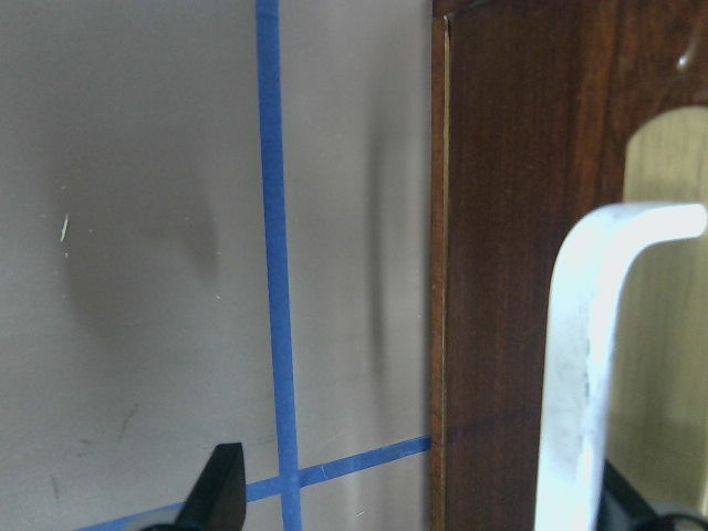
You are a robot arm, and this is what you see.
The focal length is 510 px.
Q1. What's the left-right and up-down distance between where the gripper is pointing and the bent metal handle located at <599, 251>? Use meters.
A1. right 0.049 m, up 0.065 m

